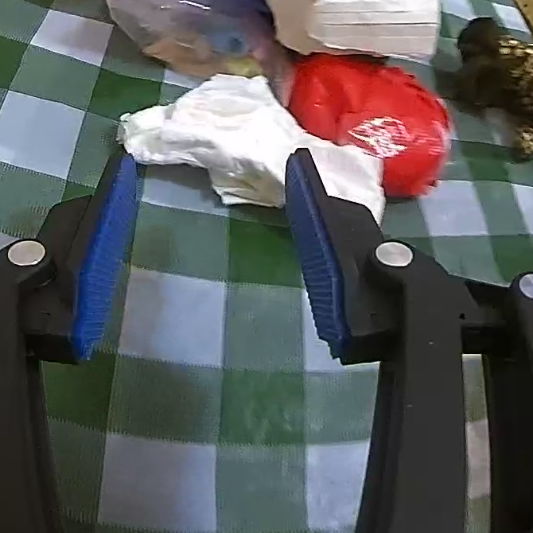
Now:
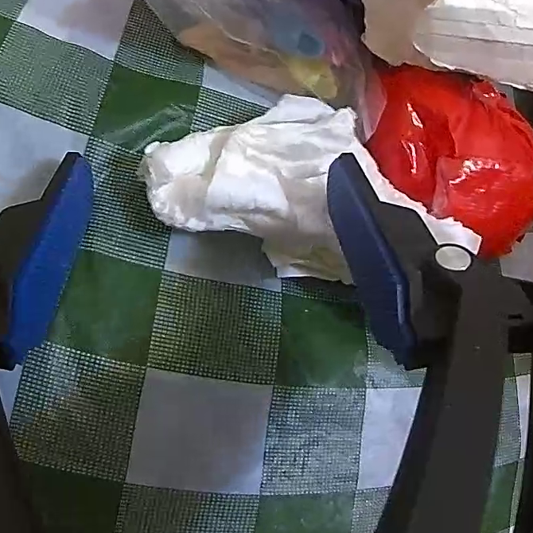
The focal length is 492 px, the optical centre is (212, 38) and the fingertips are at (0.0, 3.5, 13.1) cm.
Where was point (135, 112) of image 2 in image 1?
[117, 98]
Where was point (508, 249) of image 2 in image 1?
[421, 190]
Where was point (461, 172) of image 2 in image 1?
[360, 124]
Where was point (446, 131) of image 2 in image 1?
[347, 96]
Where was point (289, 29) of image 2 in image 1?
[221, 35]
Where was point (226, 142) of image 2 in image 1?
[175, 106]
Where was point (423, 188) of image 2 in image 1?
[330, 136]
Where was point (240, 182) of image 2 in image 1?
[185, 126]
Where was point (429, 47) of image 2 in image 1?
[322, 35]
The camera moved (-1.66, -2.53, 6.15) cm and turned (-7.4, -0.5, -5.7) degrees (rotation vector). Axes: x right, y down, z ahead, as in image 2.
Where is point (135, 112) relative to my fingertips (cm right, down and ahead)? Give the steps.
Same point in image 1: (117, 98)
Lens distortion: small
Corrected for the turn = (117, 98) rotated by (7.4, 0.5, 5.7) degrees = (120, 25)
Disparity in y = 25 - 112 = -87 px
Pixels from centre = 25 - 38 = -13 px
Depth = (focal length · move down - pixels from centre · move ahead) / disparity = (492 · (-2.53) - (-13) · 6.15) / (-87) = (-1244.76 - (-79.95)) / (-87) = -1164.81 / (-87) = 13.4 cm
Right of the camera = (x - centre x) · depth / focal length = (135 - 212) · 13.4 / 492 = -2.1 cm
Down from the camera = (y - centre y) · depth / focal length = (112 - 38) · 13.4 / 492 = 2.0 cm
Offset = (right, down, depth) - fingertips = (-2.1, 2.0, 13.4) - (0.0, 3.5, 13.1) = (-2.1, -1.5, 0.3) cm
Would the fingertips close on that exact spot? maybe
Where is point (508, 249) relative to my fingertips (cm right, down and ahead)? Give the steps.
Same point in image 1: (421, 190)
Lens distortion: too large to triangulate
Depth ≈ 13.8 cm
Right of the camera ≈ 10.4 cm
Down from the camera ≈ 7.4 cm
Offset = (right, down, depth) - fingertips = (10.4, 7.4, 13.8) - (0.0, 3.5, 13.1) = (10.4, 3.9, 0.7) cm
Would the fingertips close on that exact spot? no
